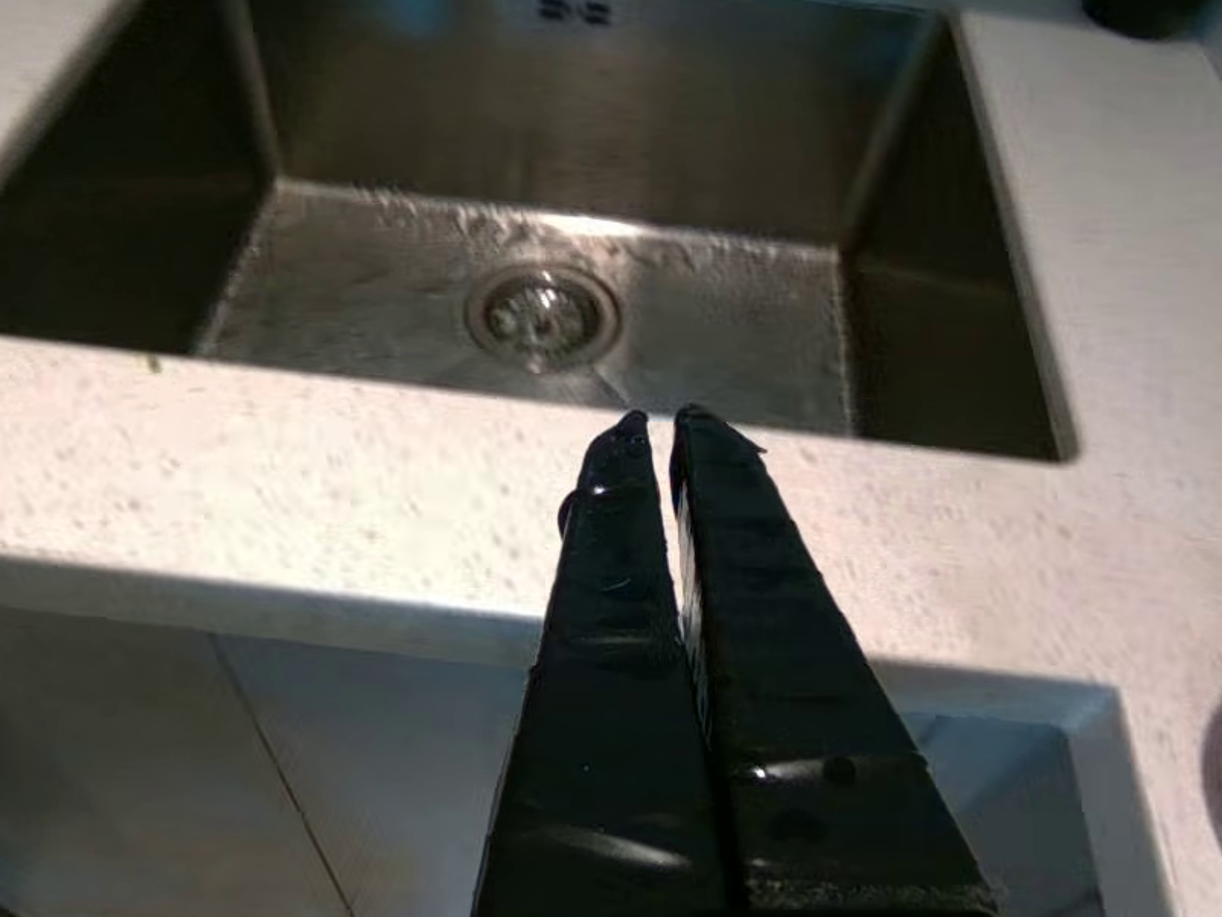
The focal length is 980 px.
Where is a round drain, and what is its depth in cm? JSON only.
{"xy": [543, 320], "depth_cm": 71.4}
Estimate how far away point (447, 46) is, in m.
0.678
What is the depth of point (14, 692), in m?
0.444
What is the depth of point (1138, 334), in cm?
44.1
